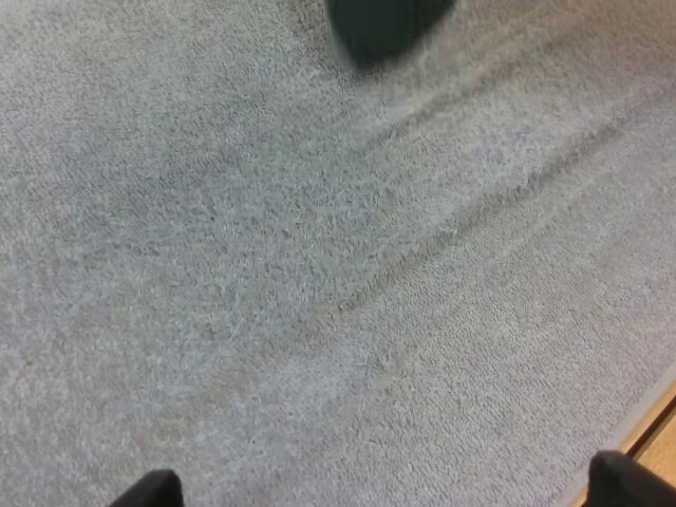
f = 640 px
depth to the spot at (134, 69) ... 31 centimetres.
the spot at (549, 390) or the spot at (259, 447) farther away ... The spot at (549, 390).
measured depth of the spot at (205, 374) ... 28 centimetres.
